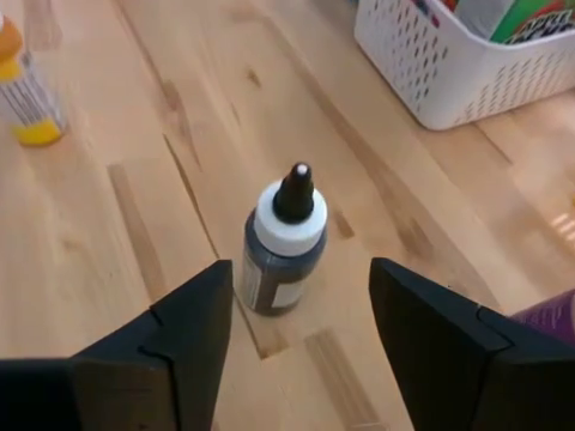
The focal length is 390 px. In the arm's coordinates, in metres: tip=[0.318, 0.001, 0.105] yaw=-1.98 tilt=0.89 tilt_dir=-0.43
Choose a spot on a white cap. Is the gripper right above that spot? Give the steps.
White cap: pixel (285, 244)
Going straight down, the gripper lands at: (286, 359)
Offset right in the picture ≈ -0.004 m
Offset up in the picture ≈ 0.025 m
Picture right, in the arm's axes = (cos(yaw), sin(yaw)) = (cos(-1.98), sin(-1.98)) = (-0.398, -0.917)
Picture up, in the arm's axes = (-sin(yaw), cos(yaw)) = (0.917, -0.398)
Move = offset right × picture right + offset up × picture up = -0.004 × (-0.398, -0.917) + 0.025 × (0.917, -0.398) = (0.025, -0.006) m
New position = tip + move = (0.318, 0.001) + (0.025, -0.006) = (0.343, -0.005) m
Length of the move = √(0.025² + (-0.006)²) = 0.026 m
Lined up (within 0.02 m)? 0.026 ≥ 0.02, so no
